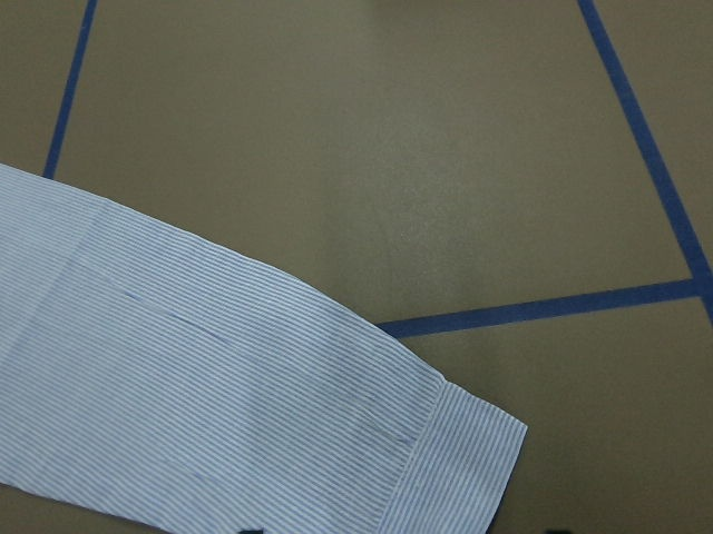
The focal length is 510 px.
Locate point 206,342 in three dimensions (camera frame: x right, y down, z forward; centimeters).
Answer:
(-8.6, 4.4, 29.4)

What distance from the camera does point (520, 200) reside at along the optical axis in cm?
29.8

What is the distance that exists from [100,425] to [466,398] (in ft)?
0.65

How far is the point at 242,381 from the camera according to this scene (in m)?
0.28

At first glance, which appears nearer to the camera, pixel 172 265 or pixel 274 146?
pixel 172 265

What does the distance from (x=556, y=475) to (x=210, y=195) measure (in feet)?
0.85

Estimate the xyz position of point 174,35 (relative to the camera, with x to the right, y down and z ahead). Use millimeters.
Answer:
(-150, -189, 421)

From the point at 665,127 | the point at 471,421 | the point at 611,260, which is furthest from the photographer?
the point at 665,127

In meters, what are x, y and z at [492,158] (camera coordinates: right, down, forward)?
(0.082, -0.065, 0.315)

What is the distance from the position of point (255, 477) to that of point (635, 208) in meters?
0.25

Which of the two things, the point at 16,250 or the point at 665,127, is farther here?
the point at 16,250

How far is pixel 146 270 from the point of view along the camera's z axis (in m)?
0.32

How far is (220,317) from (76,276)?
10.8 cm

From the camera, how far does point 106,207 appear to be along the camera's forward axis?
0.35 meters

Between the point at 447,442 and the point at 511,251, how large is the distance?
0.356 feet

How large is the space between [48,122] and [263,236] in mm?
221

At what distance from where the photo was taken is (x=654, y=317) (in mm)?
257

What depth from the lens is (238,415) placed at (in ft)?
0.89

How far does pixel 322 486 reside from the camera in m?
0.25

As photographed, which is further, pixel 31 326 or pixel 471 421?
pixel 31 326

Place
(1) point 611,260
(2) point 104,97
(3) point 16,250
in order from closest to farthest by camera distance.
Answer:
(1) point 611,260 < (3) point 16,250 < (2) point 104,97

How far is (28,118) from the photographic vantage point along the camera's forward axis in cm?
40.8

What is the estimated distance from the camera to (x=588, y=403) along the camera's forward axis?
24.5cm
